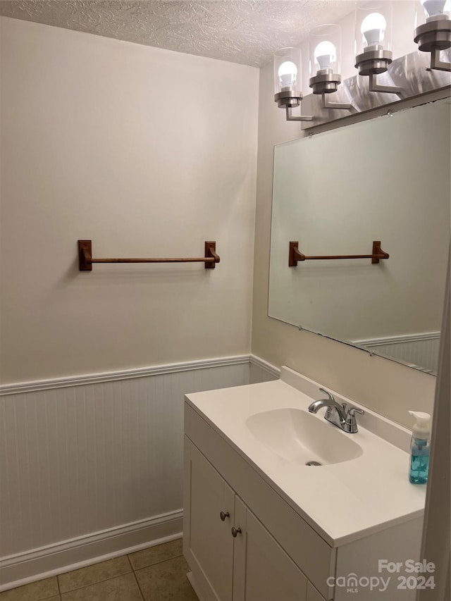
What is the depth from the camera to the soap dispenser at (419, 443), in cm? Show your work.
Edge pixels: (420, 411), (419, 485)
Physical size parallel to the image plane: about 19.4 cm
Size in pixels = sqrt((420 - 419)^2 + (485 - 411)^2) = 74 px
Focal length: about 460 px
Distance from the camera = focal length * physical size / size in pixels = 460 * 19.4 / 74 = 120.6 cm
